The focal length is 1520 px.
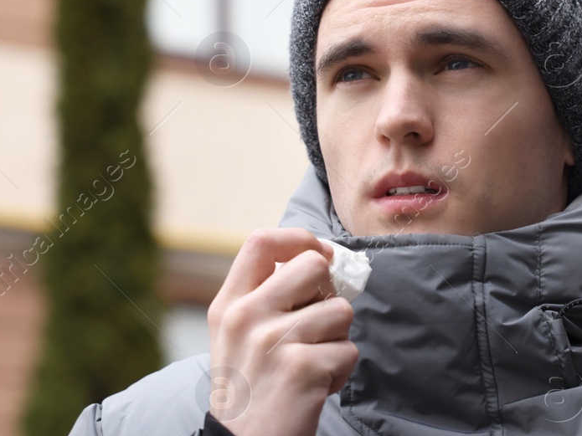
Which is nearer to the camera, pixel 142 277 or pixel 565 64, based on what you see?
pixel 565 64

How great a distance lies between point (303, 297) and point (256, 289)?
0.05 metres

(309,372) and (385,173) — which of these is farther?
(385,173)

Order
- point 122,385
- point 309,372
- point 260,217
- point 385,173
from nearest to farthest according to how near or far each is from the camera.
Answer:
point 309,372 → point 385,173 → point 122,385 → point 260,217

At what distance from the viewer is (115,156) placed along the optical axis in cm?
855

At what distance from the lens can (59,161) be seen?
336 inches

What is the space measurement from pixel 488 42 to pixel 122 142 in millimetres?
6845

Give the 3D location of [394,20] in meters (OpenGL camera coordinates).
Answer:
(0.13, 0.24, -1.84)

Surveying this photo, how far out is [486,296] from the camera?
1675 millimetres

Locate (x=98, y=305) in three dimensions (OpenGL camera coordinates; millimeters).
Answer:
(-1019, -467, -8121)

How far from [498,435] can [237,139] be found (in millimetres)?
8734

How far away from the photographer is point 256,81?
1046cm

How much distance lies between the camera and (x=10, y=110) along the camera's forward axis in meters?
9.60

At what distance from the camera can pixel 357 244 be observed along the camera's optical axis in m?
1.71

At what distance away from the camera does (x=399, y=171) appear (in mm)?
1760

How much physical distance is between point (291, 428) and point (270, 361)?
7 centimetres

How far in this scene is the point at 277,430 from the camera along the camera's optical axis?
4.83 ft

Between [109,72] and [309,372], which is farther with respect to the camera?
[109,72]

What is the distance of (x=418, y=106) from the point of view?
1.77 m

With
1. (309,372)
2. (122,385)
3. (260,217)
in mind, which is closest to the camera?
(309,372)

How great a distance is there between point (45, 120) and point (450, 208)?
26.5 ft

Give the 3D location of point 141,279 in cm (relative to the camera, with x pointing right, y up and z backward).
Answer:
(-81, -33, -831)

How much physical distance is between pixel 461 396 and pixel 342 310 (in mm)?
210
